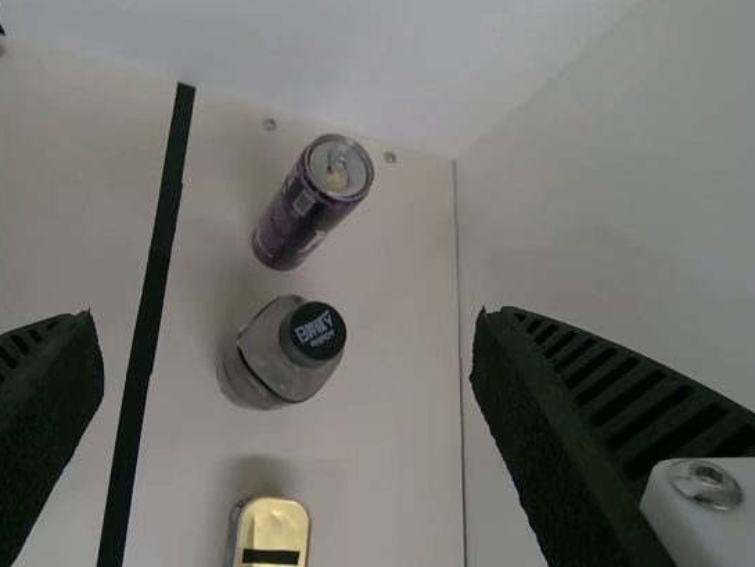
Is the purple can's width under 20mm?
no

Estimate how far the purple can at column 333, row 173 lies from the shiny metal screw at column 703, row 481 in the physical scene.
352mm

I need to know which is nearer the camera, the shiny metal screw at column 703, row 481 or the purple can.
the shiny metal screw

